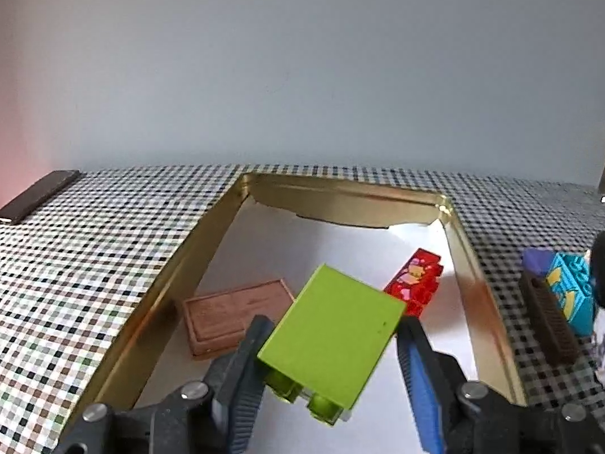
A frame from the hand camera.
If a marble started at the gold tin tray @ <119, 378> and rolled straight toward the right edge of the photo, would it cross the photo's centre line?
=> yes
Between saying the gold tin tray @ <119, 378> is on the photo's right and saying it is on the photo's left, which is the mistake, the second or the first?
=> the first
